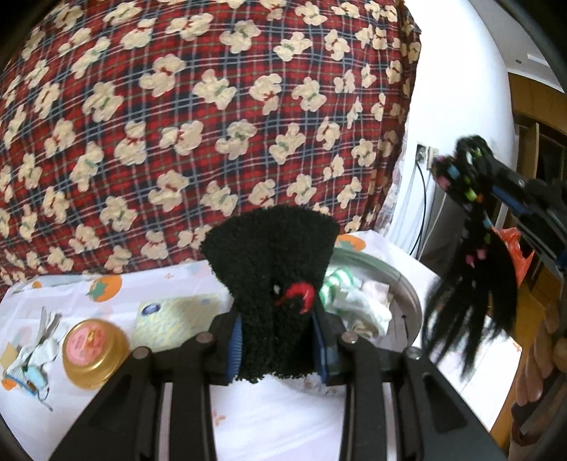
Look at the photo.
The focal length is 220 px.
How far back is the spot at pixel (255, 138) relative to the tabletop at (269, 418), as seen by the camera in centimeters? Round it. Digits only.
17
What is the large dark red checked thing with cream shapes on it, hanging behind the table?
It is a patterned cloth hanging like a curtain.
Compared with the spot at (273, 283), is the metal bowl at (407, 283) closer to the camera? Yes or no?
no
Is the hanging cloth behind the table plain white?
No, it is dark red and checked with cream shapes.
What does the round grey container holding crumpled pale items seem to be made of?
Shiny metal
